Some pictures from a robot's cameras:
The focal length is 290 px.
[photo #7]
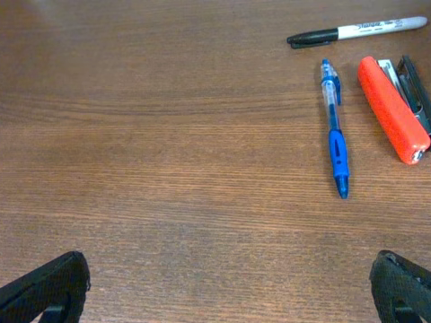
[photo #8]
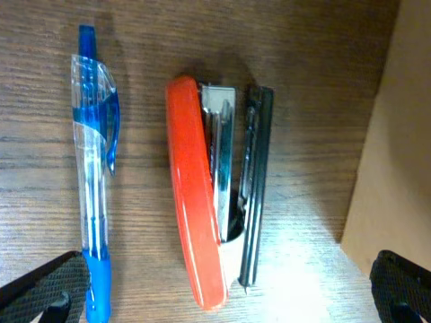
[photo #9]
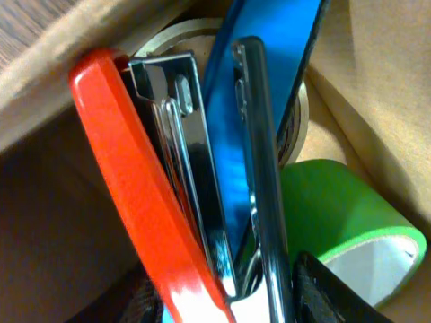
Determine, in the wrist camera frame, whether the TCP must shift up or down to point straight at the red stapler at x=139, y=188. Up
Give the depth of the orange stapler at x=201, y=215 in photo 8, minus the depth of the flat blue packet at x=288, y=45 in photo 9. 4 centimeters
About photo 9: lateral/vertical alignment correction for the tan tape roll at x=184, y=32 Left by 2 centimeters and up by 7 centimeters
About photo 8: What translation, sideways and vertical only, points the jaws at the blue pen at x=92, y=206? Left by 6 centimeters and up by 0 centimeters
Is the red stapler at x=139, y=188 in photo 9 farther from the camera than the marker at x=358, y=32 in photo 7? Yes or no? No
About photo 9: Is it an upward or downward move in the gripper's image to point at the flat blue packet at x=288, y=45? Up
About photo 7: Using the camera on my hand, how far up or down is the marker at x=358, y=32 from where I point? Up by 6 centimeters
